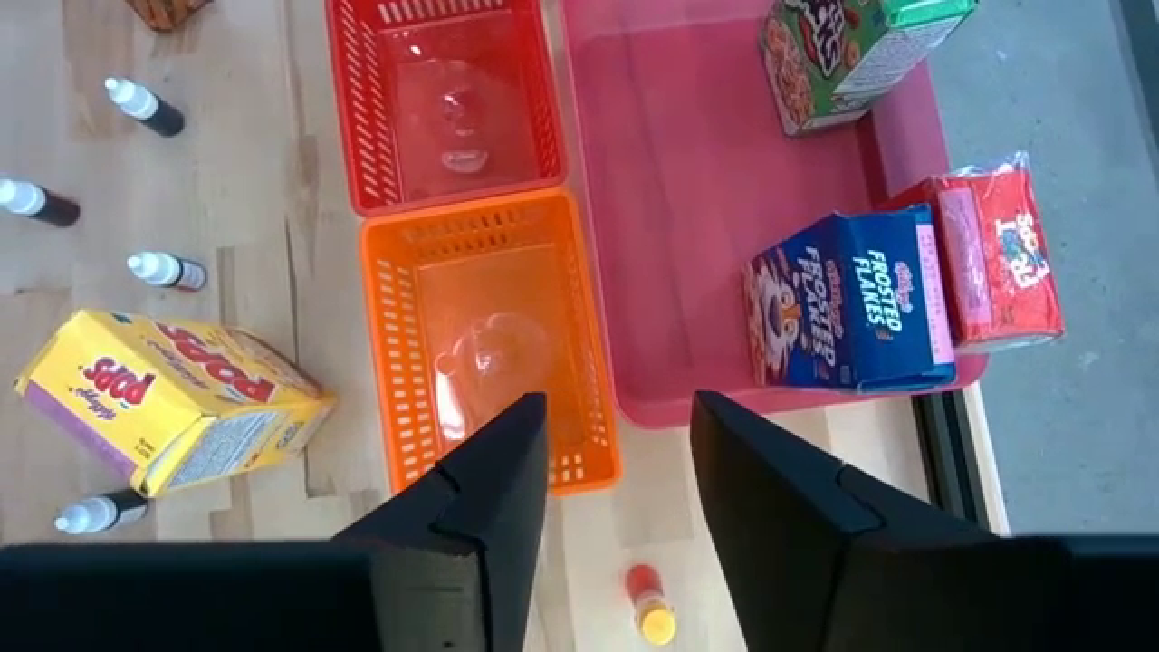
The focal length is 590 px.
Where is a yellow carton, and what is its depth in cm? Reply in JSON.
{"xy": [172, 399], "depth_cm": 22.5}
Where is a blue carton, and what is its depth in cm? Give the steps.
Location: (852, 299)
Endpoints: (836, 214), (857, 390)
Apparent size = √((857 − 836)² + (390 − 214)²) = 177 px
Real size ≈ 6.9 cm
Depth = focal length × real size / apparent size = 590 × 6.9 / 177 = 23.0 cm
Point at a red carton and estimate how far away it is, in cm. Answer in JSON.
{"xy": [996, 256], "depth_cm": 22.6}
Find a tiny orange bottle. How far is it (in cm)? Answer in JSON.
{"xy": [643, 607], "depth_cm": 28.3}
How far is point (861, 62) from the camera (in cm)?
27.2
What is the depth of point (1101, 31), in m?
1.23
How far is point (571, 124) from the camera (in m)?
0.37
